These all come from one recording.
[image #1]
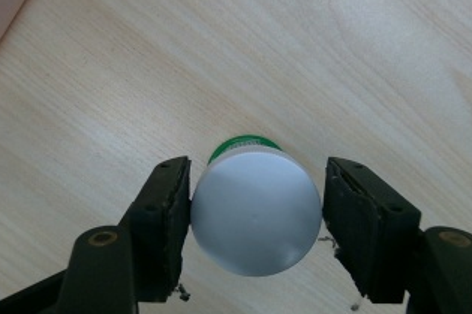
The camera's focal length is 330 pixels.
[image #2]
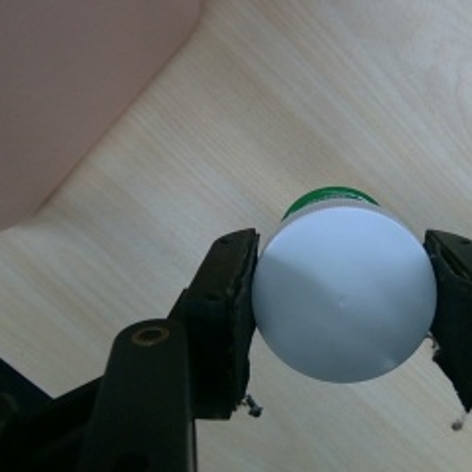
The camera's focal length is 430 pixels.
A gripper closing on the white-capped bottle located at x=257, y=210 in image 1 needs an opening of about 1.4 in.
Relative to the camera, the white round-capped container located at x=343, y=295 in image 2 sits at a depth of 3.2 in.
